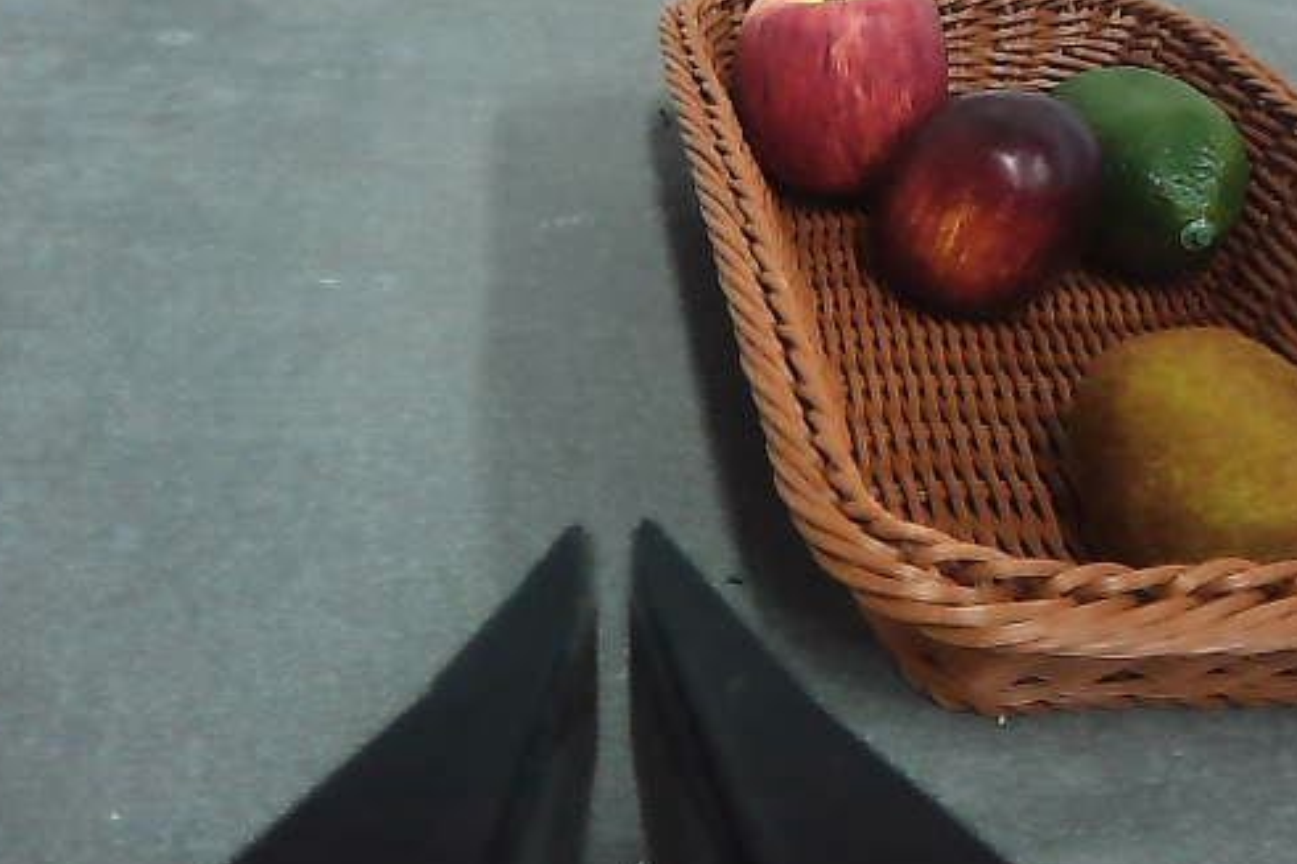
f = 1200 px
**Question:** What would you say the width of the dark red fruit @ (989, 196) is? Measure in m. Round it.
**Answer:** About 0.06 m, judging by the image.

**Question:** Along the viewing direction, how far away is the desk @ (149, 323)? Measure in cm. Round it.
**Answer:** About 34 cm.

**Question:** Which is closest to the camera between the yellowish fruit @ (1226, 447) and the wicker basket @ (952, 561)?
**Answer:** Pretty sure it's the wicker basket.

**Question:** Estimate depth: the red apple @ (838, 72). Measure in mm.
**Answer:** Looks like 365 mm.

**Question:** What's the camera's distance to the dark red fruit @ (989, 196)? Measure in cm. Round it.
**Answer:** 32 cm or so.

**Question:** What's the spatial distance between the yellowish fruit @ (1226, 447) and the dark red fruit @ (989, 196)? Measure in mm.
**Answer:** I'd say 100 mm.

